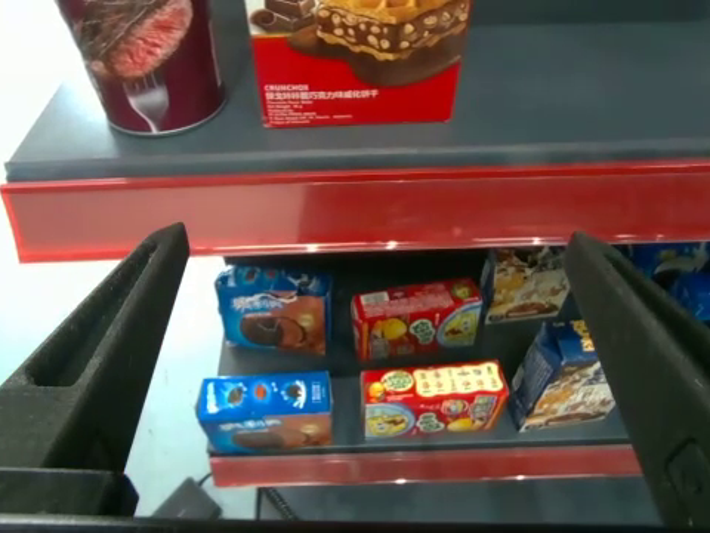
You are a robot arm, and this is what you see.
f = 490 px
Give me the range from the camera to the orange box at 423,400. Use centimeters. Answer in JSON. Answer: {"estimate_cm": 49.5}
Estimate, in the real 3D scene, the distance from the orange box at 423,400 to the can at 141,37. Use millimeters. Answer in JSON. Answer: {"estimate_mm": 407}
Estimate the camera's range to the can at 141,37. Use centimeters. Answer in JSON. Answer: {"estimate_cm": 21.2}
